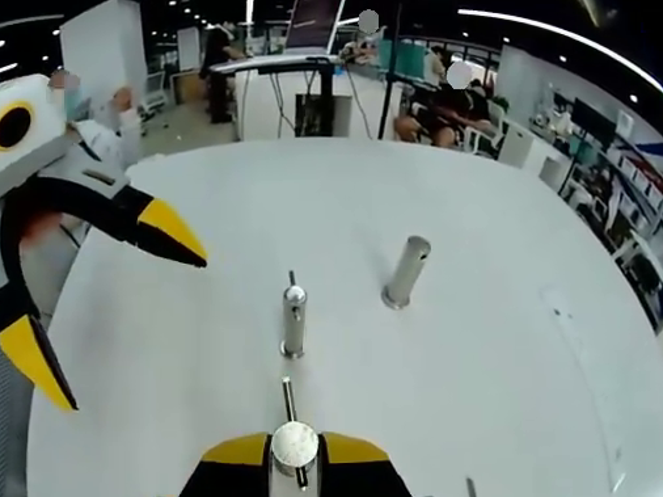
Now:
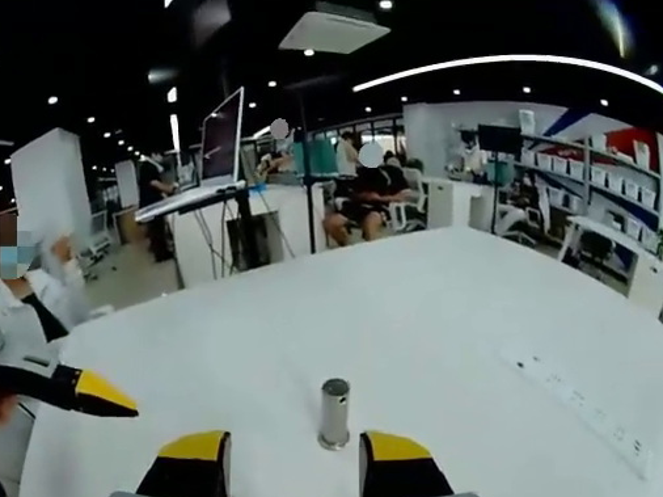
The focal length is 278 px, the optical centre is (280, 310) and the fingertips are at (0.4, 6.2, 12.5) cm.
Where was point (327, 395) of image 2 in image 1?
[410, 248]
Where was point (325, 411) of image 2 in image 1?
[400, 264]
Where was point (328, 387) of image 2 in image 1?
[412, 241]
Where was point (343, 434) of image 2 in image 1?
[405, 296]
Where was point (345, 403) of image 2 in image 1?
[423, 261]
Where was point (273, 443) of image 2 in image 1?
[337, 291]
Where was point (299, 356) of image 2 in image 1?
[369, 220]
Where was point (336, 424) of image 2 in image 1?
[403, 282]
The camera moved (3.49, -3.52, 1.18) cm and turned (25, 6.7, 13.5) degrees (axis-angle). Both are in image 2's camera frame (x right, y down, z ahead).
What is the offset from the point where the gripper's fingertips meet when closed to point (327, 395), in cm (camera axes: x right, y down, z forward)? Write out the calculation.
Match in image 1: (410, 248)
Lens distortion: too large to triangulate
Depth: about 18.2 cm
Right of the camera: about 3.2 cm
Down from the camera: about 5.8 cm
From the fingertips = (right, down, depth) - fingertips = (3.2, 5.8, 18.2) - (0.4, 6.2, 12.5) = (2.8, -0.4, 5.7) cm
Would closing now pinch that exact spot? no
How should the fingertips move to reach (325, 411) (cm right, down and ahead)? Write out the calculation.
Match in image 1: (400, 264)
Lens distortion: too large to triangulate
Depth: about 19.1 cm
Right of the camera: about 3.3 cm
Down from the camera: about 7.3 cm
From the fingertips = (right, down, depth) - fingertips = (3.3, 7.3, 19.1) - (0.4, 6.2, 12.5) = (2.9, 1.1, 6.6) cm
Would closing now pinch that exact spot? no
